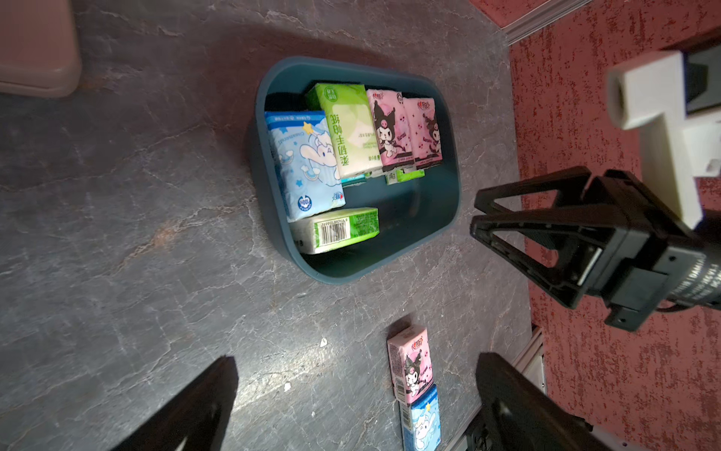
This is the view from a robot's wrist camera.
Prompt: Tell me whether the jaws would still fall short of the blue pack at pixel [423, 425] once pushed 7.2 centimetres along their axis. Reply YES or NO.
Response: YES

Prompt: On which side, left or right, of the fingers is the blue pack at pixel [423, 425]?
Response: Right, judging by the image.

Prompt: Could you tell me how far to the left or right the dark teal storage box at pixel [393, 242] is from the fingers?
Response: 3.8 centimetres to the right or so.

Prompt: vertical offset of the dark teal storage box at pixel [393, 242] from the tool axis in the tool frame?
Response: You'd move 5.0 centimetres down.

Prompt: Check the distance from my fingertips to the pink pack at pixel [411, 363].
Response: The gap is 24.6 centimetres.

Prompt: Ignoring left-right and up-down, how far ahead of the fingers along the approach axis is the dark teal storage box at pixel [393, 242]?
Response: About 16.9 centimetres.

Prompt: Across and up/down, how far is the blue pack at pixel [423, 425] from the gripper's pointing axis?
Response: The gripper should go 8.3 centimetres to the right and 26.5 centimetres down.

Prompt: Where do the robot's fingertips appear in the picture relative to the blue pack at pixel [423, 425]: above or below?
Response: In the picture, the robot's fingertips are above the blue pack at pixel [423, 425].

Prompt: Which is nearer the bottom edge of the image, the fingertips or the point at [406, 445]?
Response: The point at [406, 445] is nearer the bottom of the image than the fingertips.

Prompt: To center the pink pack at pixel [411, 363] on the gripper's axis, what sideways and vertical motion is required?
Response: To center the pink pack at pixel [411, 363] on the tool axis, the gripper moves 6.6 centimetres to the right and 19.2 centimetres down.

